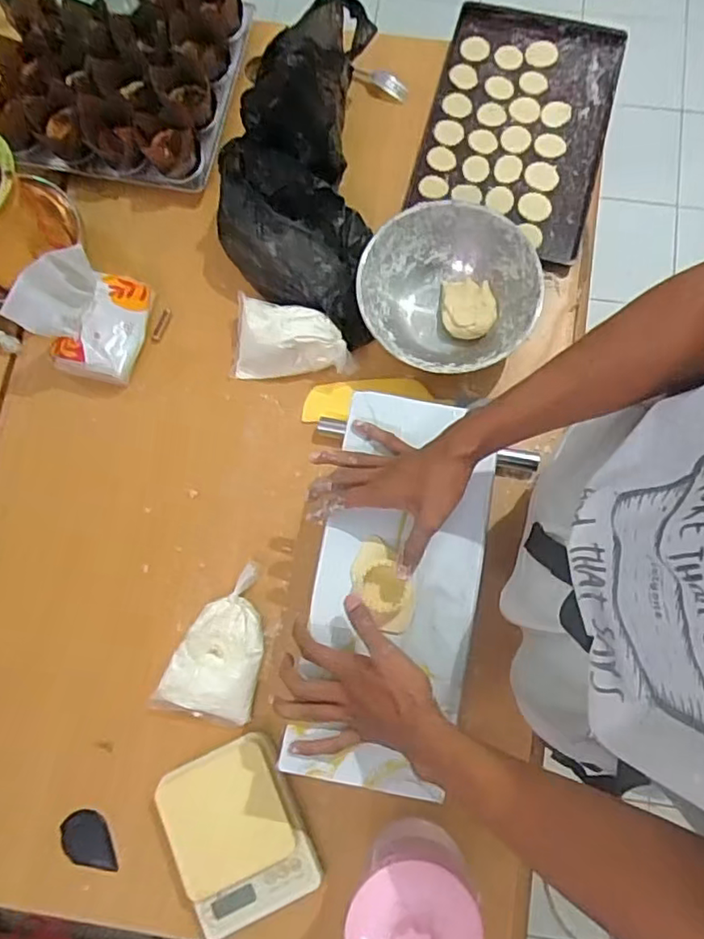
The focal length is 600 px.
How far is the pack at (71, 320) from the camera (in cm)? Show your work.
Opposite edges: (20, 274), (141, 350)
Physical size ≈ 17.2 cm
Size in the image = √((141 - 20)² + (350 - 274)²) = 143 px
Distance = focal length × physical size / size in the image = 600 × 17.2 / 143 = 72.2 cm
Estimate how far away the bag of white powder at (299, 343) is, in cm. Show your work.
Opposite edges: (235, 357), (351, 357)
Physical size ≈ 14.6 cm
Size in the image = 351 - 235 = 116 px
Distance = focal length × physical size / size in the image = 600 × 14.6 / 116 = 75.5 cm
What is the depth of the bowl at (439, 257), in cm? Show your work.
Opposite edges: (355, 288), (544, 288)
Physical size ≈ 23.3 cm
Size in the image = 544 - 355 = 189 px
Distance = focal length × physical size / size in the image = 600 × 23.3 / 189 = 74.0 cm
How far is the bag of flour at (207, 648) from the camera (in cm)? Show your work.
Opposite edges: (249, 563), (209, 719)
Physical size ≈ 18.9 cm
Size in the image = √((249 - 209)² + (719 - 563)²) = 161 px
Distance = focal length × physical size / size in the image = 600 × 18.9 / 161 = 70.4 cm
